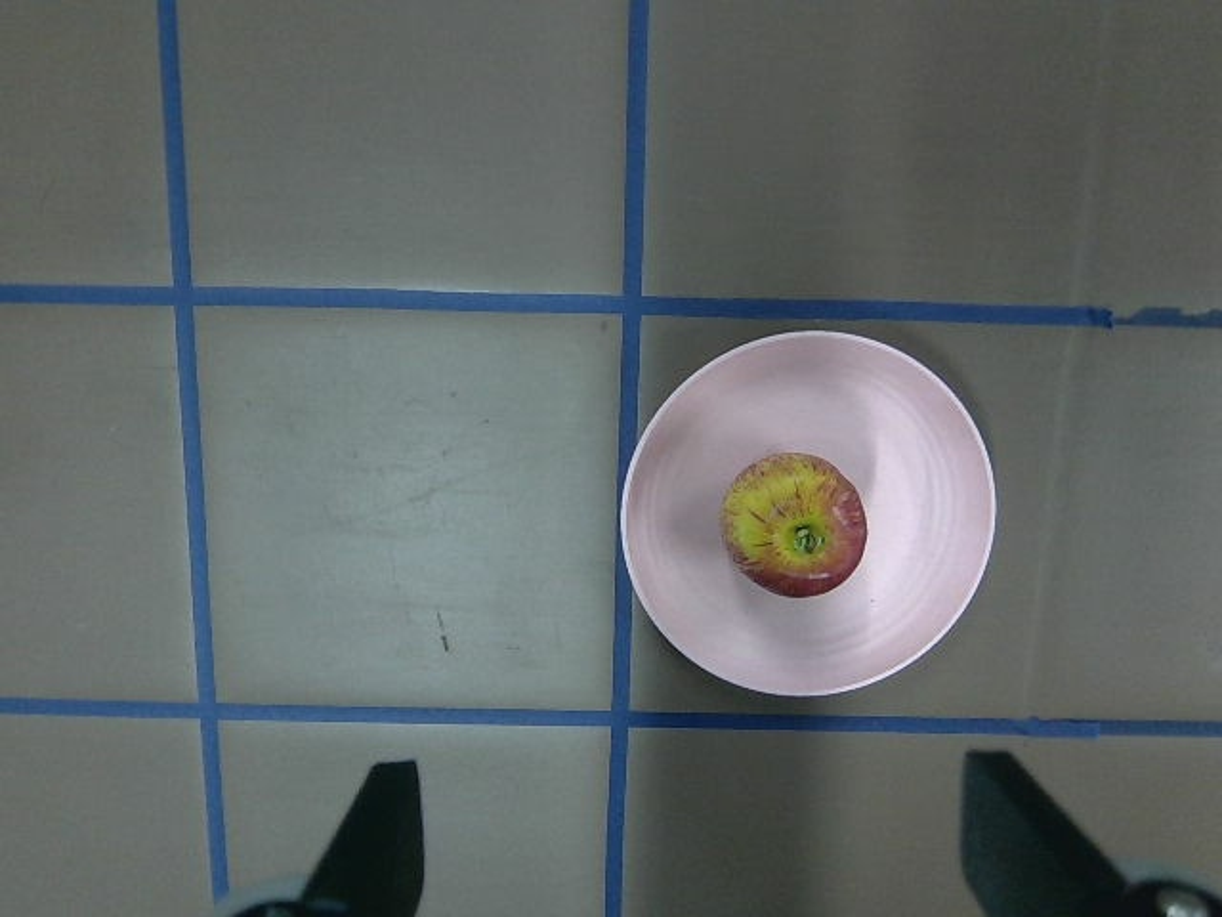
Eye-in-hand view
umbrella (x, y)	Not in the image.
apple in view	Yes.
